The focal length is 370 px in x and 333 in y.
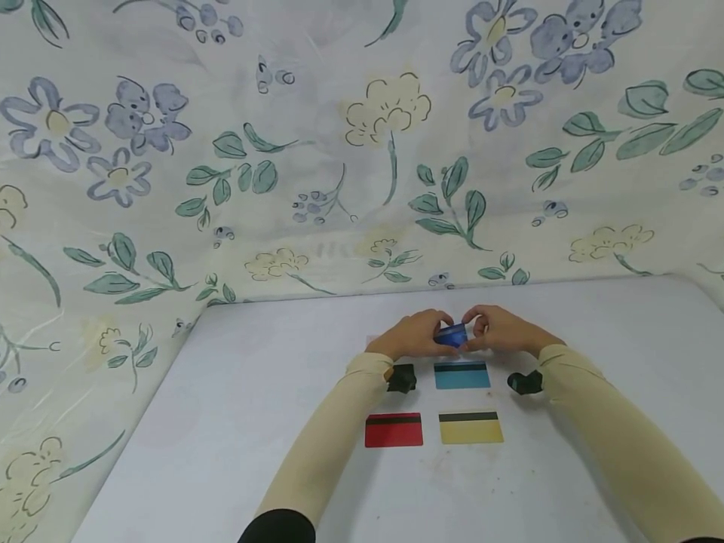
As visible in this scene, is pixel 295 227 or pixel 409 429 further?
pixel 295 227

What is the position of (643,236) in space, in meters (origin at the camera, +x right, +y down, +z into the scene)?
(0.478, -0.066, 0.618)

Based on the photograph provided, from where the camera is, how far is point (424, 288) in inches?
30.25

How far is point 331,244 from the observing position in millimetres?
694

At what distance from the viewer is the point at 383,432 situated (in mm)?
548

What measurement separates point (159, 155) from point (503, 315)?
586 millimetres

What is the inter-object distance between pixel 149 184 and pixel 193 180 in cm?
6.3

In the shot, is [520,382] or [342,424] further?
[520,382]

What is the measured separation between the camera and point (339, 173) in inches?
22.93

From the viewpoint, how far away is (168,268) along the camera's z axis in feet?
2.149

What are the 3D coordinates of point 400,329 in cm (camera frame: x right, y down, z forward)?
(6.1, 10.2, 58.1)

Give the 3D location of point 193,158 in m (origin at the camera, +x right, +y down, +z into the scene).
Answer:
(-0.259, -0.193, 0.563)

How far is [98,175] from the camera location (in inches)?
19.64

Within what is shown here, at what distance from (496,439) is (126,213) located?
65.6cm

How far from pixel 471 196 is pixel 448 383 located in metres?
0.344

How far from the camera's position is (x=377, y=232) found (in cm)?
65.5

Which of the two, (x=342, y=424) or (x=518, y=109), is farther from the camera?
(x=518, y=109)

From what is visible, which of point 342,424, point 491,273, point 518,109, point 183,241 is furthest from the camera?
point 491,273

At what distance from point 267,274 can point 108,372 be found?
31.8cm

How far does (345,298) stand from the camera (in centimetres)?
78.5

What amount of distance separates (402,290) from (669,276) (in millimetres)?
498

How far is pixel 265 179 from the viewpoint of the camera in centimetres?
57.7

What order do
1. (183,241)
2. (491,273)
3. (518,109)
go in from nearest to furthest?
(518,109) → (183,241) → (491,273)
